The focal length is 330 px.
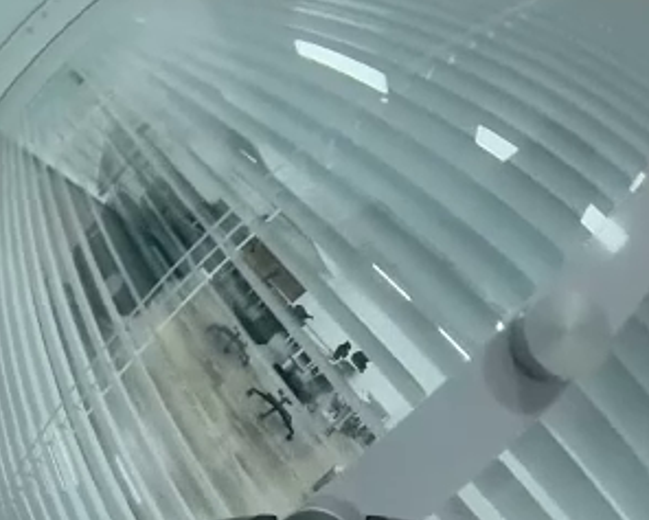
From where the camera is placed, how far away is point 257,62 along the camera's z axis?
0.27 meters

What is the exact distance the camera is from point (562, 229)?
5.35 inches

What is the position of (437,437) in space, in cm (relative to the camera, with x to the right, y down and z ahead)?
(4.0, 5.9, 9.8)

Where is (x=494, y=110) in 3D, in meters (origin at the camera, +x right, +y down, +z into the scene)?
(0.092, -0.088, 0.178)

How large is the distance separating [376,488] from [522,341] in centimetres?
7.2

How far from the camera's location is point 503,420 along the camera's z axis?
95 mm

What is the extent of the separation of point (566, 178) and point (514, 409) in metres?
0.12

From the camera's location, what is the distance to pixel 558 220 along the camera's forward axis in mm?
139

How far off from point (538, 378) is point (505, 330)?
21mm

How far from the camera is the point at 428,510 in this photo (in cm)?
8.8

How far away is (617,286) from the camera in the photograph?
102 mm

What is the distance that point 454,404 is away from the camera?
102mm

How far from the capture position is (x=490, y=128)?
17.4 cm

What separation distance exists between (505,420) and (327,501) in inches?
2.72

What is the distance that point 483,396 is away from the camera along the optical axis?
0.10 metres

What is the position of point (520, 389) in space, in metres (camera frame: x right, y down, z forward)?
(0.069, 0.041, 0.098)
